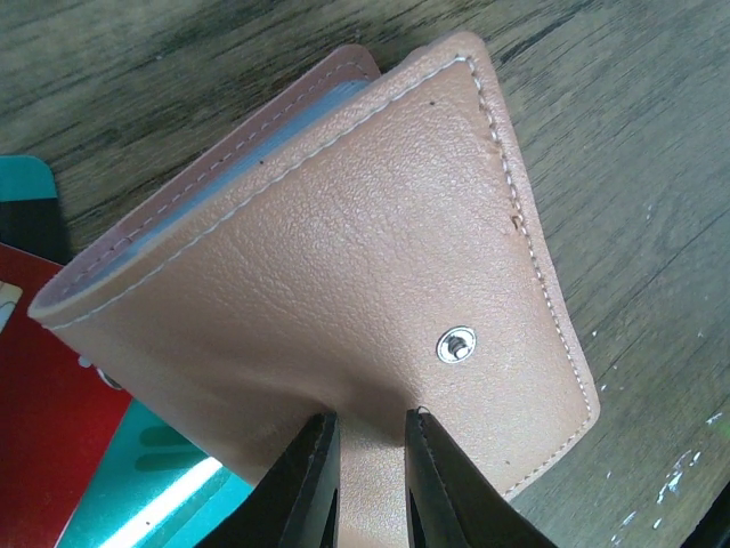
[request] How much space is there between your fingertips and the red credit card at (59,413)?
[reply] I'd put it at 5.9 cm.
